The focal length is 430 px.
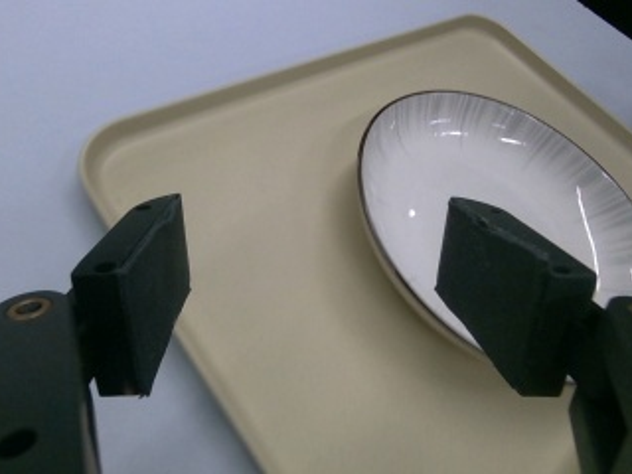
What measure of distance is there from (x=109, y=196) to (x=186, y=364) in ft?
0.29

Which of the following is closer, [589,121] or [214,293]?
[214,293]

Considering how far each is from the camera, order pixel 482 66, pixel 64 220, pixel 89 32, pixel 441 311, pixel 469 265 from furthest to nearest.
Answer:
pixel 482 66, pixel 89 32, pixel 441 311, pixel 64 220, pixel 469 265

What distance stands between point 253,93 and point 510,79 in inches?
9.18

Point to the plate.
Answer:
(508,160)

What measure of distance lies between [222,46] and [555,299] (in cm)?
27.6

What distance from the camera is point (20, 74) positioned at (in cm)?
22.6

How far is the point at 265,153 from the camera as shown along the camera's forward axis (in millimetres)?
248

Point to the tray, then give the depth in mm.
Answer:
(263,198), 230 mm

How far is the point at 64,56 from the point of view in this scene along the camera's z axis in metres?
0.24

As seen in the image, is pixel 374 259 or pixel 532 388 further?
pixel 374 259

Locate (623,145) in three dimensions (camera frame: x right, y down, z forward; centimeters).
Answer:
(25.0, -7.5, 36.5)

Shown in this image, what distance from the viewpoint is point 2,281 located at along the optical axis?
0.17 metres

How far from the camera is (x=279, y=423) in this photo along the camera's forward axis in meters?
0.17

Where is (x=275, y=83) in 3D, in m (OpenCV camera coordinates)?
(-0.027, -0.098, 0.274)

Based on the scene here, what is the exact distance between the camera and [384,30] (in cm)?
36.3

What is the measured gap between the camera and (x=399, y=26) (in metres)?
0.37

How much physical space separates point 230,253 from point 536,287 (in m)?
0.15

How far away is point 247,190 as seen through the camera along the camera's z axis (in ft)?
0.76
